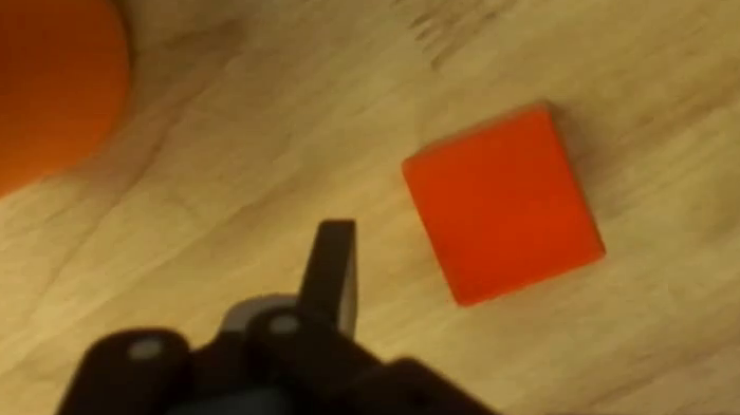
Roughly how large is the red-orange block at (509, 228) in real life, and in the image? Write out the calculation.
Real size ≈ 3.3 cm
Edges: (472, 130), (531, 283)
Apparent size = √((531 − 472)² + (283 − 130)²) = 164 px
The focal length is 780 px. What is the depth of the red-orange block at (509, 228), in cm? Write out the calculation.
Distance = focal length × real size / apparent size = 780 × 3.3 / 164 = 15.7 cm
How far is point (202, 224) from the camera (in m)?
0.20
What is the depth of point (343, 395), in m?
0.09
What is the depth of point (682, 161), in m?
0.18
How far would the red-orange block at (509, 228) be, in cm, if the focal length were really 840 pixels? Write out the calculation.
Distance = focal length × real size / apparent size = 840 × 3.3 / 164 = 16.9 cm
